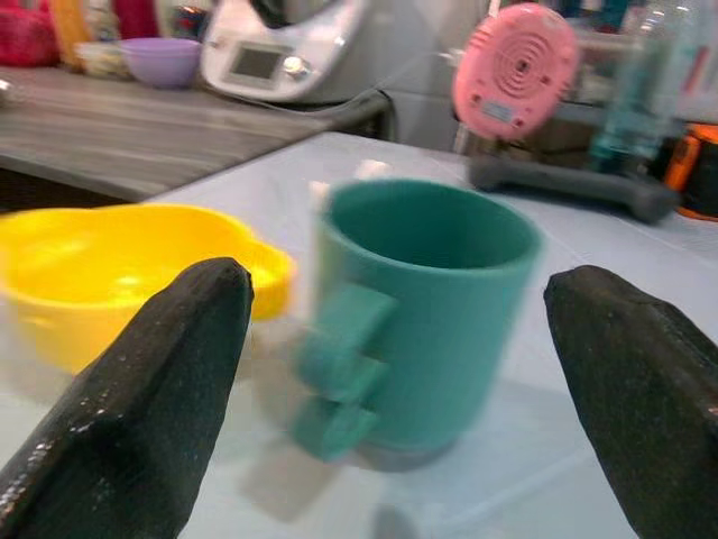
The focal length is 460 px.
estimated depth of the spot at (31,168)	47.2 cm
estimated depth of the mug at (422,319)	13.8 cm
estimated depth of the spot at (611,407)	7.6 cm
estimated depth of the spot at (228,71)	81.2 cm
